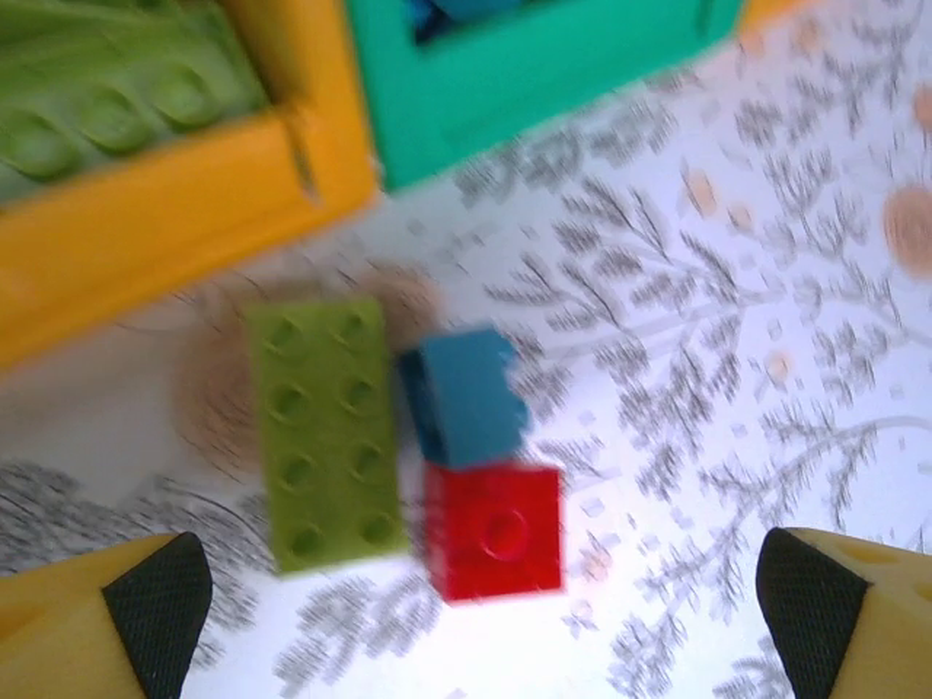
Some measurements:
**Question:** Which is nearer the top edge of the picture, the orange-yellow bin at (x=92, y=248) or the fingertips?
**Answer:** the orange-yellow bin at (x=92, y=248)

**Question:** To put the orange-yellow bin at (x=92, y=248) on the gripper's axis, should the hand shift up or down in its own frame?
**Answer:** up

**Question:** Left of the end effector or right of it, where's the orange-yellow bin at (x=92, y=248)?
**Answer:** left

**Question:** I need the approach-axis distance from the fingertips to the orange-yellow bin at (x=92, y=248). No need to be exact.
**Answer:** roughly 0.04 metres

